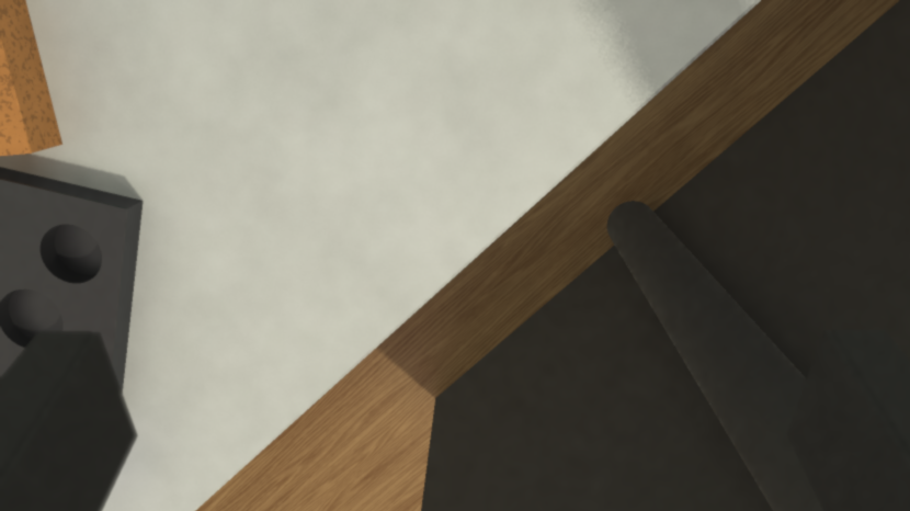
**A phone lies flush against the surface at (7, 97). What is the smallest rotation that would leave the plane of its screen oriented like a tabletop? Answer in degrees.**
0 degrees.

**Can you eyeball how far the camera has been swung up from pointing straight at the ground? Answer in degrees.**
17 degrees.

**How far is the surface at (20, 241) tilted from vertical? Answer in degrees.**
90 degrees.

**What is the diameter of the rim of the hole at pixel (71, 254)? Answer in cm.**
3.5cm.

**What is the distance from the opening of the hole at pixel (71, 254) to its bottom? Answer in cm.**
1.5cm.

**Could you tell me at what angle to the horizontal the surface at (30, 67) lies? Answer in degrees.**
90 degrees.

